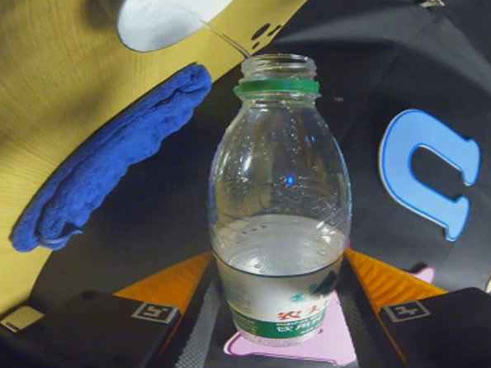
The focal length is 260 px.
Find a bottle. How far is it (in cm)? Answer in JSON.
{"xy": [279, 198], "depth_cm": 10.1}
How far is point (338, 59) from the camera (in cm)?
50.7
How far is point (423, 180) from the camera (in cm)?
55.1
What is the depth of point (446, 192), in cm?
56.0
